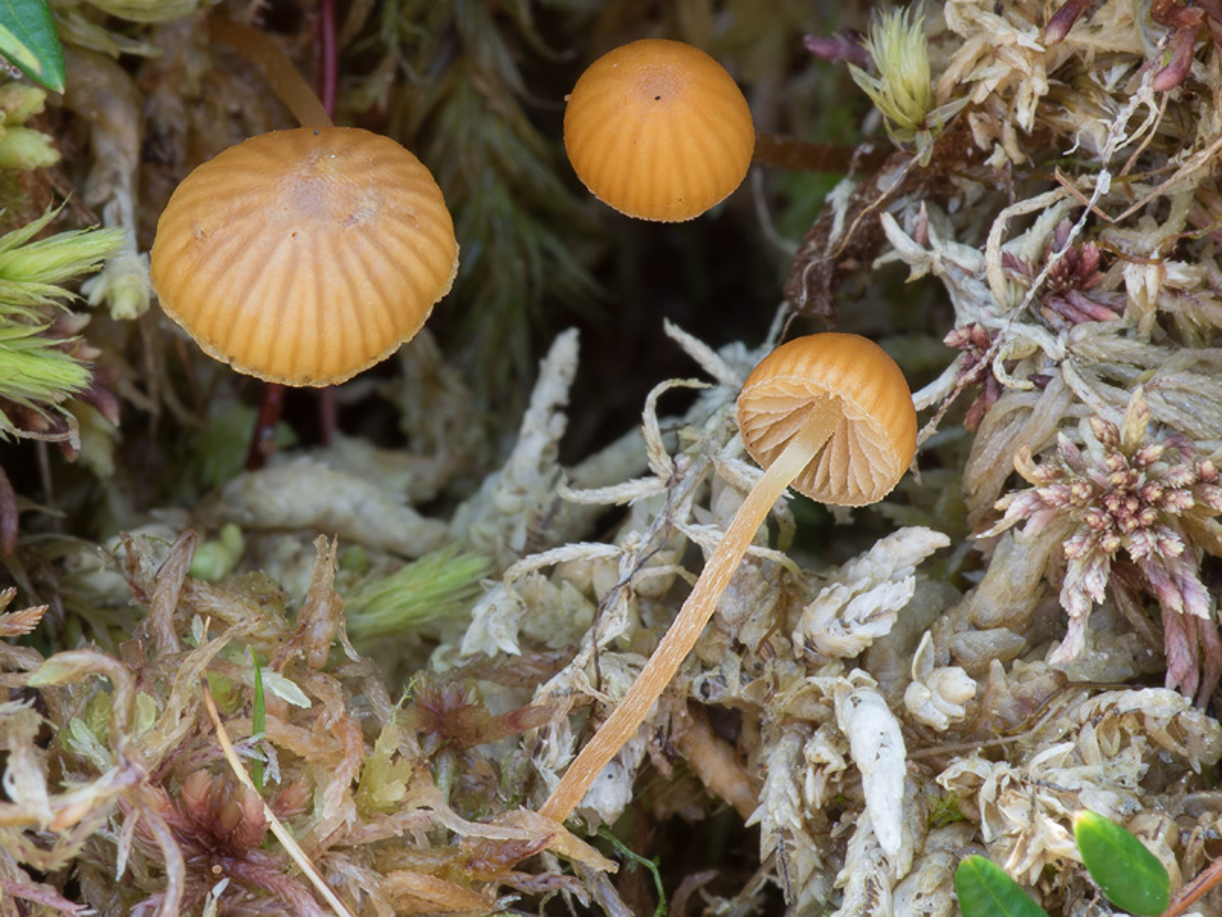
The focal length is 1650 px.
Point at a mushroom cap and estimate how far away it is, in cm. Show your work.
Pixel: (304, 252)
Edge pixels: (155, 280), (451, 228)
Apparent size = √((451 - 155)² + (280 - 228)²) = 301 px
Real size ≈ 2.1 cm
Distance = focal length · real size / apparent size = 1650 · 2.1 / 301 = 11.5 cm
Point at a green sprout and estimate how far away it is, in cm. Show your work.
Pixel: (413, 595)
Edge pixels: (347, 625), (486, 563)
Apparent size = √((486 - 347)² + (625 - 563)²) = 152 px
Real size ≈ 1.3 cm
Distance = focal length · real size / apparent size = 1650 · 1.3 / 152 = 14.1 cm
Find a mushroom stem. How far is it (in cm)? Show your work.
Pixel: (689, 615)
Edge pixels: (558, 819), (824, 413)
Apparent size = √((824 - 558)² + (819 - 413)²) = 485 px
Real size ≈ 3.5 cm
Distance = focal length · real size / apparent size = 1650 · 3.5 / 485 = 11.9 cm
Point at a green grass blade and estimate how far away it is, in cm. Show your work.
Pixel: (257, 722)
Edge pixels: (249, 647), (260, 793)
Apparent size = √((260 - 249)² + (793 - 647)²) = 146 px
Real size ≈ 1.0 cm
Distance = focal length · real size / apparent size = 1650 · 1.0 / 146 = 11.3 cm
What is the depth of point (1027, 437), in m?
0.123
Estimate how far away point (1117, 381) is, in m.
0.123
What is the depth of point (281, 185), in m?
0.114
